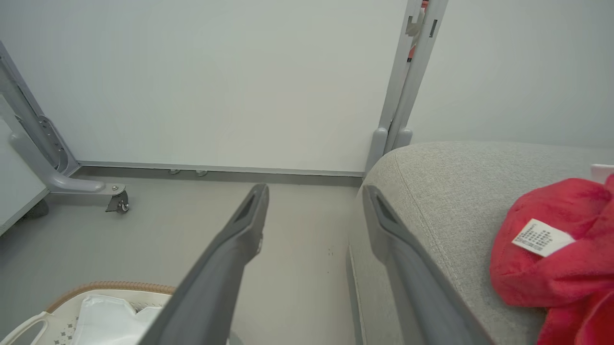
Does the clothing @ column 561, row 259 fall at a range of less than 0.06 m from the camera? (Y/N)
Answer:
N
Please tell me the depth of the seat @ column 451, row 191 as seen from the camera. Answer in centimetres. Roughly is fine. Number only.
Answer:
29
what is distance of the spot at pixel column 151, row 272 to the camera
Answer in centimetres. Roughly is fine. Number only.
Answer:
54
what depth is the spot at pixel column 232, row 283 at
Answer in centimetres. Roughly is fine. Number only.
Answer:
7
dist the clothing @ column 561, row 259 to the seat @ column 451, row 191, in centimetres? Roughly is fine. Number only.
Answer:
15
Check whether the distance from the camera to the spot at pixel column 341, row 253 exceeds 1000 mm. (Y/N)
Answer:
N
